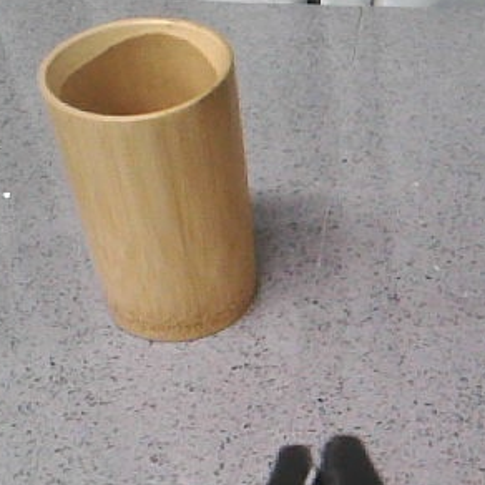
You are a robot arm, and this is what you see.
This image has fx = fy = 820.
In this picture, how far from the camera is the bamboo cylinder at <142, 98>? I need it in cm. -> Roughly 37.8 cm.
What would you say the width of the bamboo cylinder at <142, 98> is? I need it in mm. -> Roughly 73 mm.
